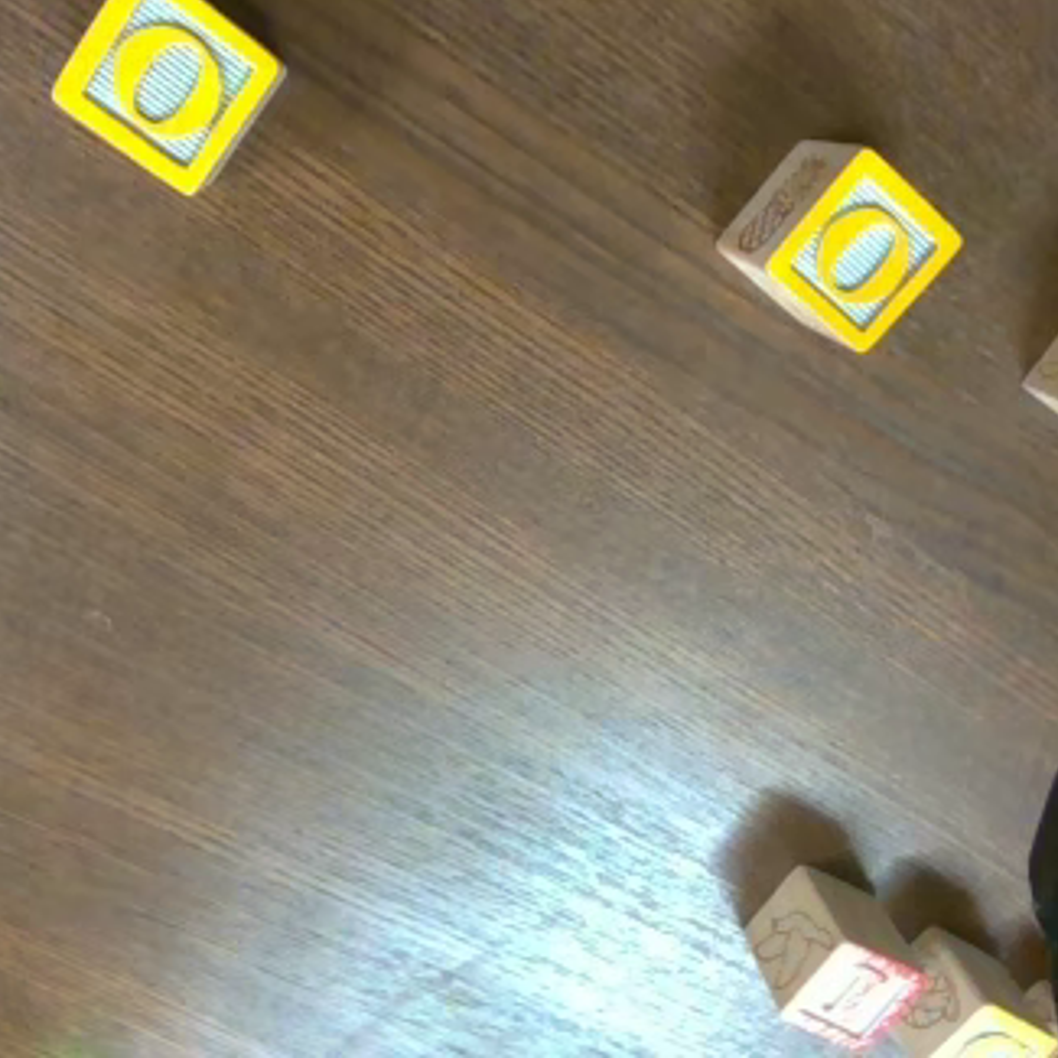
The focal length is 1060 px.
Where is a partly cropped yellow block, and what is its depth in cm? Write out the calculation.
Pixel: (167, 83)
Edge pixels: (92, 25), (244, 132)
Size in pixels = √((244 - 92)² + (132 - 25)²) = 186 px
Physical size ≈ 3.1 cm
Distance from the camera = focal length · physical size / size in pixels = 1060 · 3.1 / 186 = 17.7 cm
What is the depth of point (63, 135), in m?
0.220
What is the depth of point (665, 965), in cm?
30.8
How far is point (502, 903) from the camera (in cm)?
29.6
